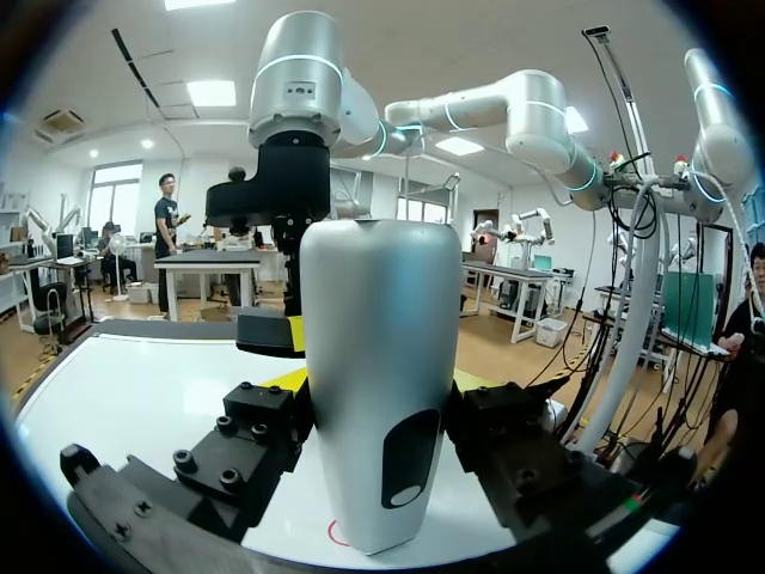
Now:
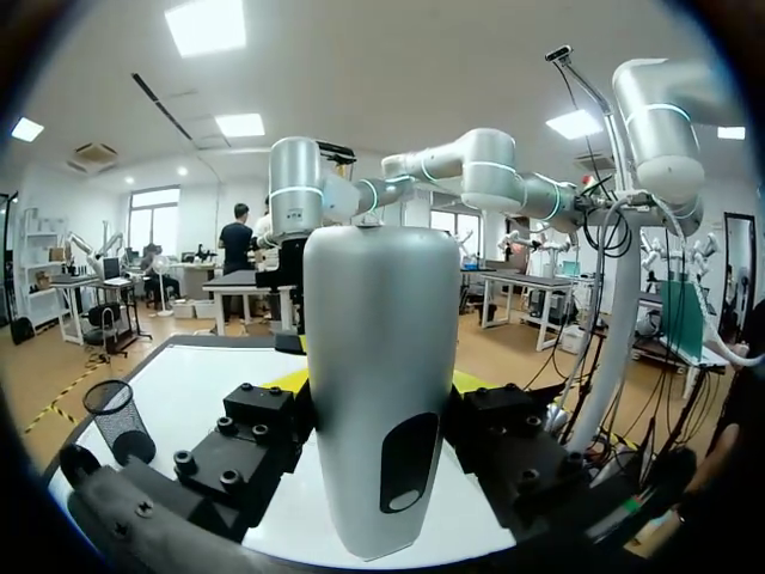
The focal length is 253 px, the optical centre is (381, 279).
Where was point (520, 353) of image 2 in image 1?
[495, 345]
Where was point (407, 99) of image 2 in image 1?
[391, 76]
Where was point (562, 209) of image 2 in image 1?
[595, 182]
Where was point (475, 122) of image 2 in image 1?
hidden
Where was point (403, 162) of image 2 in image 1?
[415, 108]
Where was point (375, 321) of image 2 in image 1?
moved
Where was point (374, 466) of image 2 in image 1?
moved
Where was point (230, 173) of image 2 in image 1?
[195, 148]
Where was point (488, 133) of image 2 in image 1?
[539, 74]
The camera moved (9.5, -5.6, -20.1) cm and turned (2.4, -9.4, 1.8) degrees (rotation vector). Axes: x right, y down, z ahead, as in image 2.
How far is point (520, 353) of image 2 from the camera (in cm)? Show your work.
Same point in image 1: (495, 345)
Lens distortion: too large to triangulate
Depth by eye ~ 235.4 cm
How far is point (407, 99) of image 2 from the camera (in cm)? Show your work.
Same point in image 1: (391, 76)
Lens distortion: too large to triangulate
Depth by eye ~ 222.2 cm
